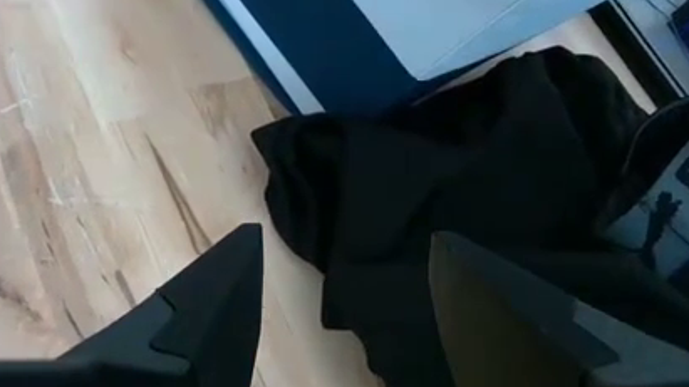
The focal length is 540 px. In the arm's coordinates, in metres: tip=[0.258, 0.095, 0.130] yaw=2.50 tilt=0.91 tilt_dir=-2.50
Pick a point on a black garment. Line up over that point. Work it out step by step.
Black garment: at (465, 188)
Going straight down, the gripper lands at: (206, 354)
Offset right in the image ~ 0.093 m
Offset up in the image ~ 0.064 m
Image right, in the arm's axes = (cos(yaw), sin(yaw)) = (cos(2.50), sin(2.50)) = (-0.801, 0.598)
Image up, in the arm's axes = (-sin(yaw), cos(yaw)) = (-0.598, -0.801)
Move = offset right * image right + offset up * image up = 0.093 * (-0.801, 0.598) + 0.064 * (-0.598, -0.801) = (-0.113, 0.004) m
Target = tip + move = (0.258, 0.095) + (-0.113, 0.004) = (0.145, 0.099) m
Distance to move = sqrt((-0.113)**2 + 0.004**2) = 0.113 m
Lined up already (within 0.02 m)? 0.113 >= 0.02, so no
